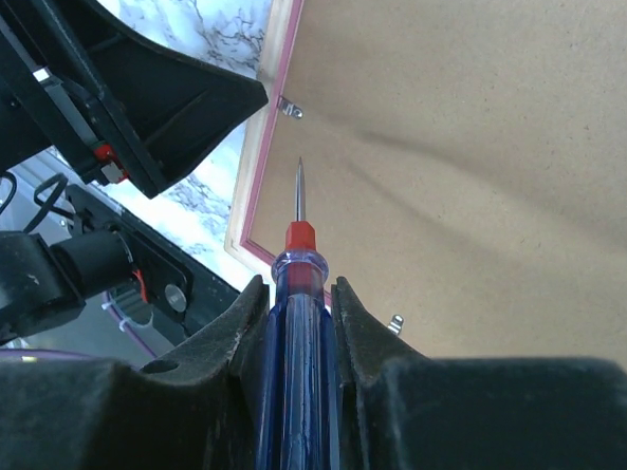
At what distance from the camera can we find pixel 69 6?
0.492 feet

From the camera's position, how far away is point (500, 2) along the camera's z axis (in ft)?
0.59

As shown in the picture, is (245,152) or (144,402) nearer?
(144,402)

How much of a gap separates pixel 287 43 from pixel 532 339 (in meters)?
0.22

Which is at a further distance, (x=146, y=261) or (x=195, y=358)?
(x=146, y=261)

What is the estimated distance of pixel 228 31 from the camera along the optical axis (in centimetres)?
28.0

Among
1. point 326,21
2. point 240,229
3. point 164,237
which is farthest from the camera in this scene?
point 164,237

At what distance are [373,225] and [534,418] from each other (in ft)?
0.74

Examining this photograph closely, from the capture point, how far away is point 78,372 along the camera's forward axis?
0.114 ft

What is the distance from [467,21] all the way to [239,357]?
18.6 centimetres

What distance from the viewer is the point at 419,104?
0.21 meters

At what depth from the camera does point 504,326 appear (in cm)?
22.9

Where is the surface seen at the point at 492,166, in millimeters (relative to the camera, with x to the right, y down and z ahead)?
(90, -34, 204)

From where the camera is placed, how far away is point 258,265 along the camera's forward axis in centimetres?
31.2

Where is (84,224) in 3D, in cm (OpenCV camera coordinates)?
(-25.6, -1.2, 46.6)

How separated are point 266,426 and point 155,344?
443 millimetres

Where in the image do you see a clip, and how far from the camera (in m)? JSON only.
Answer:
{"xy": [290, 108], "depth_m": 0.259}

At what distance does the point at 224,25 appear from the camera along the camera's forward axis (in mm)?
280

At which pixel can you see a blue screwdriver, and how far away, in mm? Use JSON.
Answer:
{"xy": [295, 345], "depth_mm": 114}
